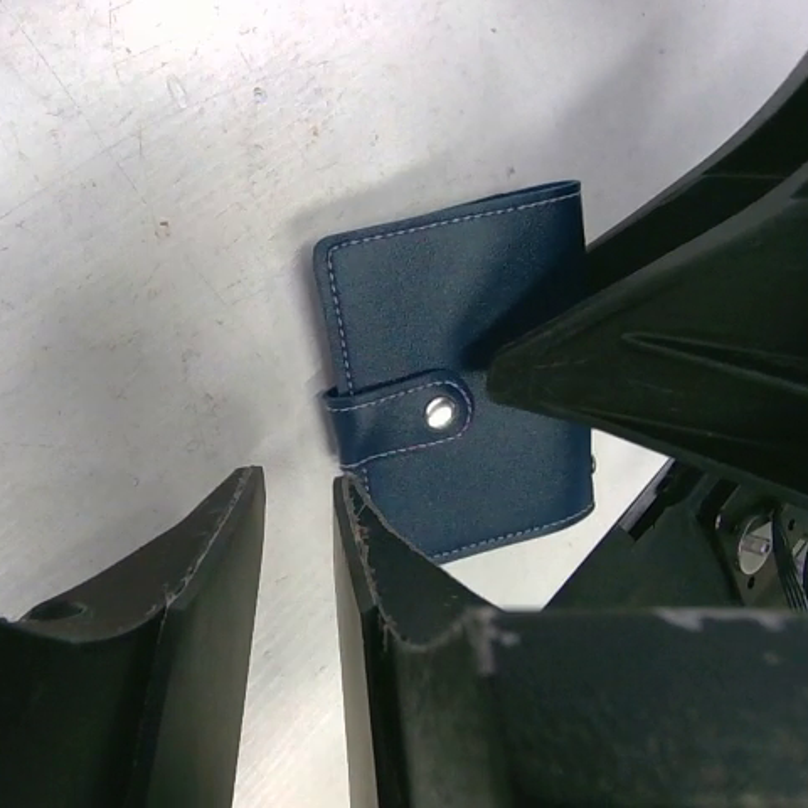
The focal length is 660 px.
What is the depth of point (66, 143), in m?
0.146
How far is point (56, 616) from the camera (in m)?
0.070
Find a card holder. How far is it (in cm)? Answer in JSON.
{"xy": [468, 475], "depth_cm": 19.1}
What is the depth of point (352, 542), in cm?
10.1
